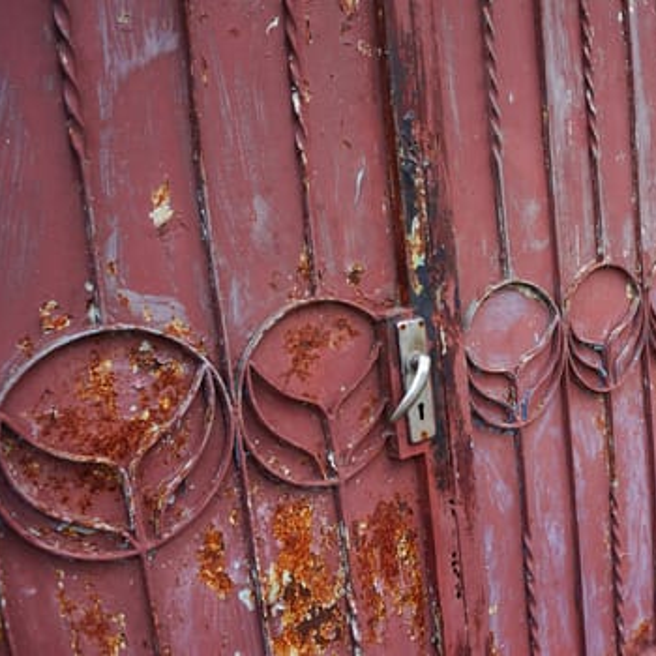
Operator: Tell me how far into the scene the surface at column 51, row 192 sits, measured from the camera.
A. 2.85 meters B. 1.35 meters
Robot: B
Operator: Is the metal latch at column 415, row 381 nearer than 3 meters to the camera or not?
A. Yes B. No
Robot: A
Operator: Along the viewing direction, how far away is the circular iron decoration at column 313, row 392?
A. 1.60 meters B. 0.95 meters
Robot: A
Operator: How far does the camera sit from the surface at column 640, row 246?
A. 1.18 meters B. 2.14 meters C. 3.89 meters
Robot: B
